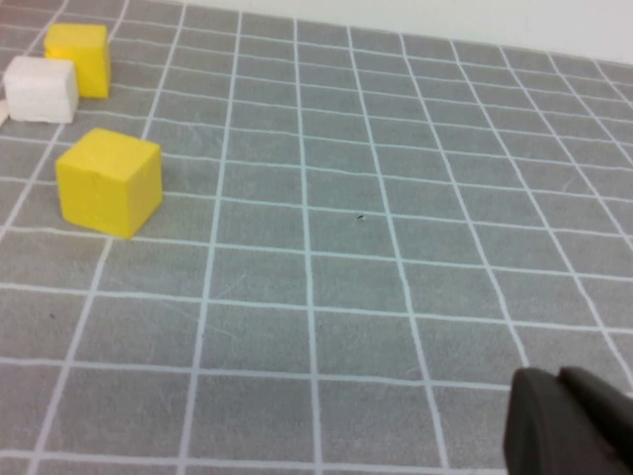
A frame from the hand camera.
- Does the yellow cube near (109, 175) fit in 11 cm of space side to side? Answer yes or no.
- Yes
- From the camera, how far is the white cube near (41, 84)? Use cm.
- 34.8 cm
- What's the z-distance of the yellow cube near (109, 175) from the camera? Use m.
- 0.274 m
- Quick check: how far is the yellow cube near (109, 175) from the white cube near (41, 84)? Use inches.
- 4.6 in
